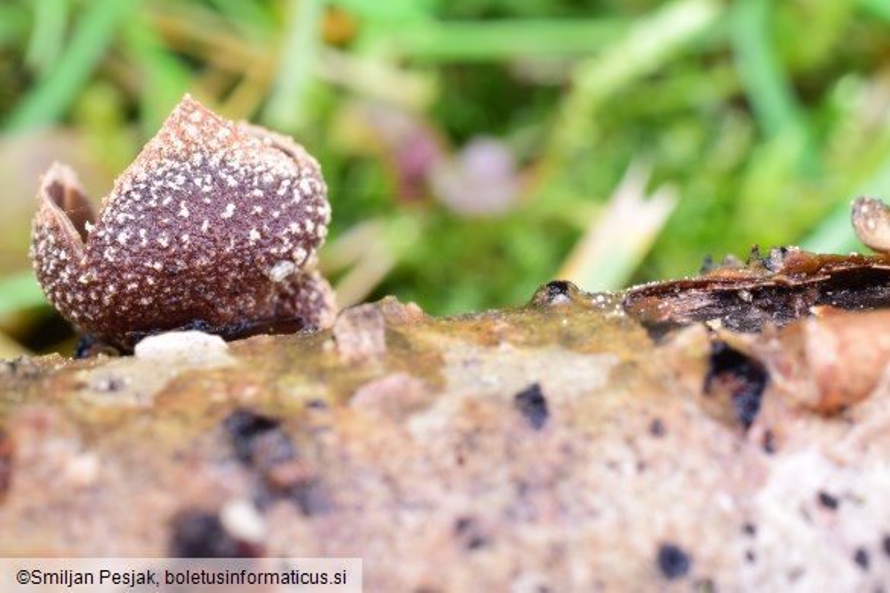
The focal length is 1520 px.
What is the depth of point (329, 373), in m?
0.053
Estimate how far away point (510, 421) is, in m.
0.051
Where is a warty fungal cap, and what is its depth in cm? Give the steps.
Location: (189, 236)
Endpoints: (34, 260), (329, 215)
Size in pixels = √((329 − 34)² + (260 − 215)²) = 298 px
Actual size ≈ 1.2 cm
Distance from the camera = focal length × actual size / size in pixels = 1520 × 1.2 / 298 = 6.1 cm
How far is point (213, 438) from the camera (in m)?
0.050
